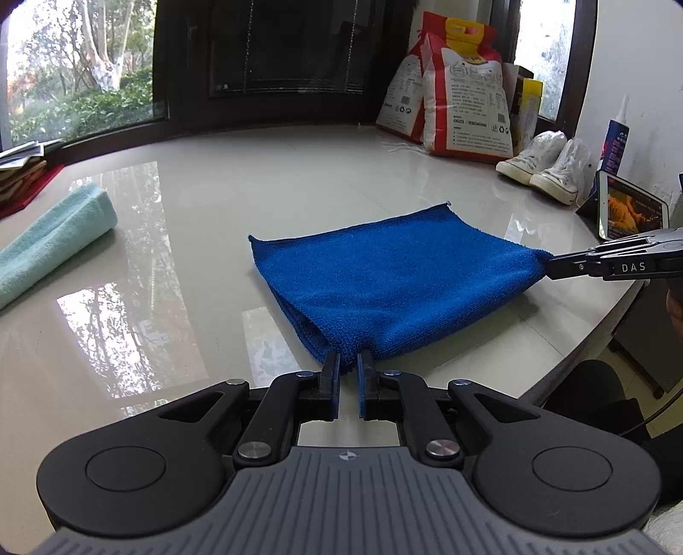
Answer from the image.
I want the one farther from the camera, the table at pixel column 179, row 222 or the spot at column 164, row 526.
the table at pixel column 179, row 222
depth of the towel at pixel column 393, row 282
25.1cm
what is distance of the spot at column 515, row 154 to the camera
70.5cm
What is the depth value of the spot at column 85, row 306?
20.2cm
depth from camera for the spot at column 280, row 316
22.7cm
Report the depth value at the spot at column 458, row 370.
19.9cm
